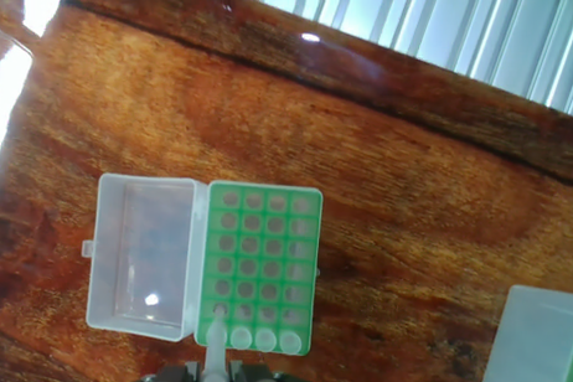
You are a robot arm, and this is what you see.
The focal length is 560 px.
A gripper closing on the shorter green-topped box seen at (264, 216) needs an opening of about 8.3 cm.
The estimate for the length of the shorter green-topped box seen at (264, 216) is 12.3 cm.
